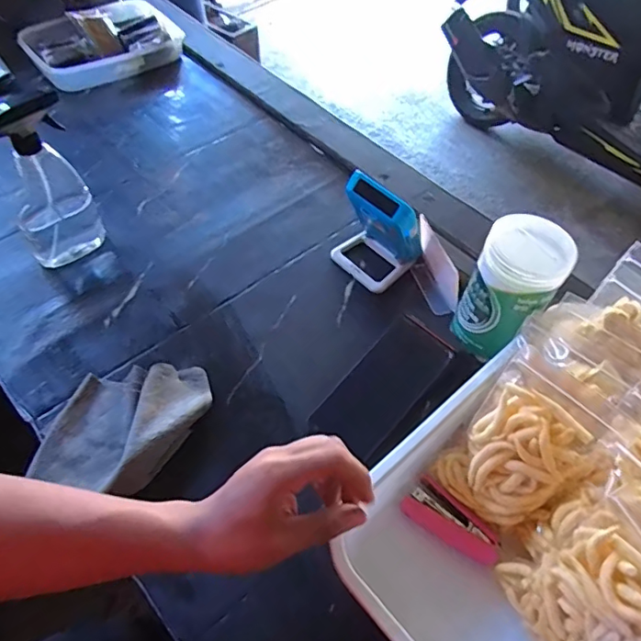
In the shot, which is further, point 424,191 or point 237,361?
point 424,191

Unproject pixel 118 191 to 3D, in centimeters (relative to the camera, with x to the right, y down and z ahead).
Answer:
(-31.4, -20.0, 80.5)

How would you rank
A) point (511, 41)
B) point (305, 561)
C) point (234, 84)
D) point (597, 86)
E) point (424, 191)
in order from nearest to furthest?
point (305, 561) → point (424, 191) → point (234, 84) → point (597, 86) → point (511, 41)

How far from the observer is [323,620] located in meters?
0.483

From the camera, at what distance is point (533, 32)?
6.840 feet

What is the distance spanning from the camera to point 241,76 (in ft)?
3.313

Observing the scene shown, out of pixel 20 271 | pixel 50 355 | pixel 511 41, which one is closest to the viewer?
pixel 50 355

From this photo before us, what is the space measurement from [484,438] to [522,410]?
0.148 ft

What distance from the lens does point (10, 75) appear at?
2.979 feet

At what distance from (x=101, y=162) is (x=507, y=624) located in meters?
0.819

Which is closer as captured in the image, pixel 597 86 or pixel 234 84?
pixel 234 84

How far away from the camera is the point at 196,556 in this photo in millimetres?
382

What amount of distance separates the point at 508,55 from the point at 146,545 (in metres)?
2.399

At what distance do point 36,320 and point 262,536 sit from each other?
1.483 ft

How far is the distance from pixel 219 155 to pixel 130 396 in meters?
0.451

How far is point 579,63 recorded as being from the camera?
79.83 inches

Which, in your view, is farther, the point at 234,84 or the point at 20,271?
the point at 234,84

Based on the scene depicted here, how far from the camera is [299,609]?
1.598ft

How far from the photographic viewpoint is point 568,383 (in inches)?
19.99

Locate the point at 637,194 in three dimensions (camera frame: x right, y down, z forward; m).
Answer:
(1.313, -0.523, 2.149)

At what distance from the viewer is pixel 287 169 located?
84.8cm

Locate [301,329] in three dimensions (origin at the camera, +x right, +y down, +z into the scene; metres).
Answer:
(-0.024, 0.011, 0.668)

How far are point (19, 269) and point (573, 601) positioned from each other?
74.0 cm
